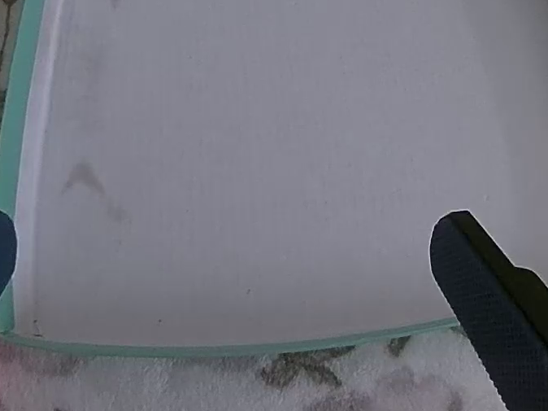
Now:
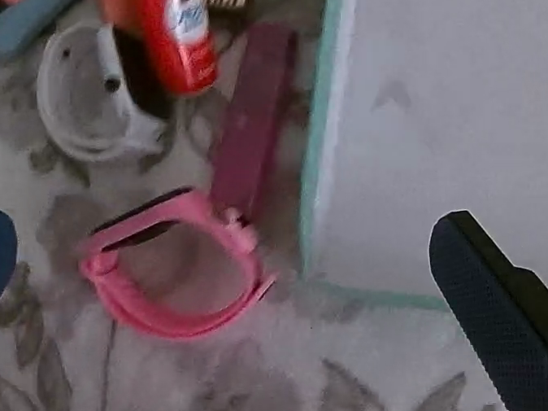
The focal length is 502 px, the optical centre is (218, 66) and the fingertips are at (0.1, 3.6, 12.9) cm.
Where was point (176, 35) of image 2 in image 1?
out of view
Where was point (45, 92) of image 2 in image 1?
out of view
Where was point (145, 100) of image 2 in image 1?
out of view
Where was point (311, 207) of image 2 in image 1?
[12, 279]
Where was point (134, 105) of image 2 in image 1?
out of view
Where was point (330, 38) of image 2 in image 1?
[12, 135]
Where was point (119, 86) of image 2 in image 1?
out of view
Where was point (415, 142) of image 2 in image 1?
[103, 216]
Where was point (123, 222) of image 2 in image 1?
out of view
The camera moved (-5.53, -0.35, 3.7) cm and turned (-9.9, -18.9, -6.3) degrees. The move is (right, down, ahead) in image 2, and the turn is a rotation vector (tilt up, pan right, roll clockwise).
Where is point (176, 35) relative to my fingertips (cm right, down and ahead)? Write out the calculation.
In image 1: out of view, so can't triangulate
Depth by eye ≈ 17.5 cm
Right of the camera = (x - centre x) · depth / focal length = (176 - 218) · 17.5 / 502 = -1.5 cm
Down from the camera = (y - centre y) · depth / focal length = (35 - 66) · 17.5 / 502 = -1.1 cm
From the fingertips = (right, down, depth) - fingertips = (-1.5, -1.1, 17.5) - (0.1, 3.6, 12.9) = (-1.6, -4.7, 4.6) cm
Between the fingers? no
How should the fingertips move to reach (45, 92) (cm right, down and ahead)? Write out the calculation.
In image 1: out of view, so can't triangulate
Depth by eye ≈ 19.3 cm
Right of the camera ≈ -6.9 cm
Down from the camera ≈ 1.0 cm
From the fingertips = (right, down, depth) - fingertips = (-6.9, 1.0, 19.3) - (0.1, 3.6, 12.9) = (-7.0, -2.6, 6.4) cm
Between the fingers? no
